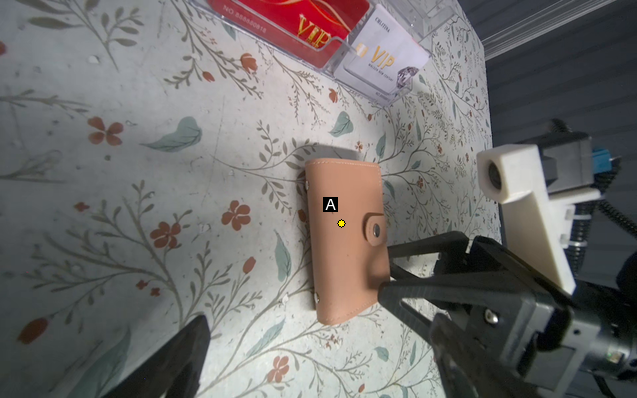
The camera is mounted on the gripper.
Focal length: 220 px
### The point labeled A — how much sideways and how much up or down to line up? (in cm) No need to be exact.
Right 2 cm / up 0 cm.

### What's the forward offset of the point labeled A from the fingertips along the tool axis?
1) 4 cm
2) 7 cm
2

